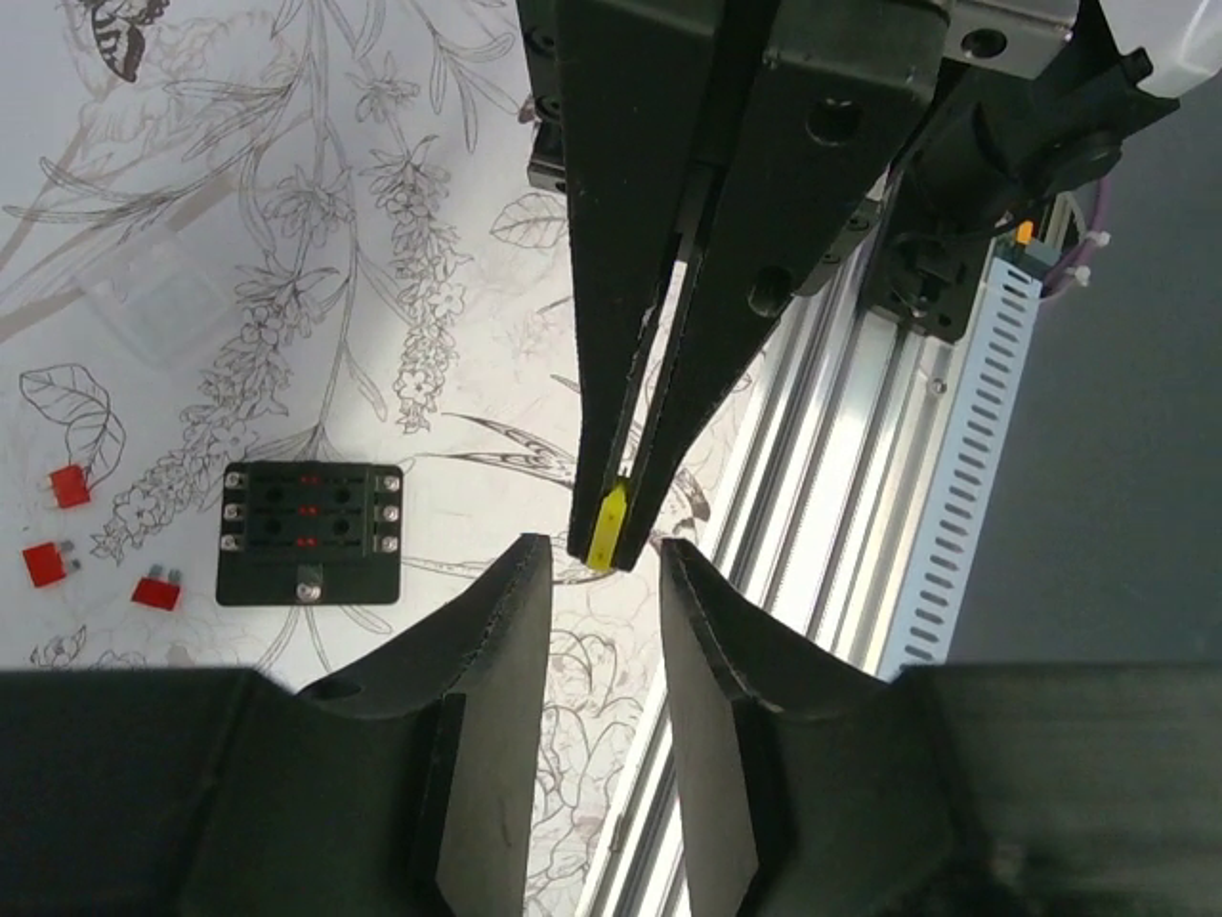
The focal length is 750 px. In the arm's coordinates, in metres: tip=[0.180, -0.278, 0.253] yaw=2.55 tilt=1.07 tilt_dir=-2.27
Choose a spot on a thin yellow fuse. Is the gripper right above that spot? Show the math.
Thin yellow fuse: pixel (613, 511)
Spot straight below the gripper: (570, 554)
Error right in the image ~ 0.008 m
Error up in the image ~ 0.009 m
Image right, in the arm's axes = (cos(yaw), sin(yaw)) = (cos(2.55), sin(2.55)) = (-0.830, 0.558)
Image up, in the arm's axes = (-sin(yaw), cos(yaw)) = (-0.558, -0.830)
Move = error right * image right + error up * image up = 0.008 * (-0.830, 0.558) + 0.009 * (-0.558, -0.830) = (-0.012, -0.003) m
Target = tip + move = (0.180, -0.278) + (-0.012, -0.003) = (0.168, -0.281) m
Distance to move = sqrt((-0.012)**2 + (-0.003)**2) = 0.012 m
Lined up (within 0.02 m)? 0.012 < 0.02, so yes
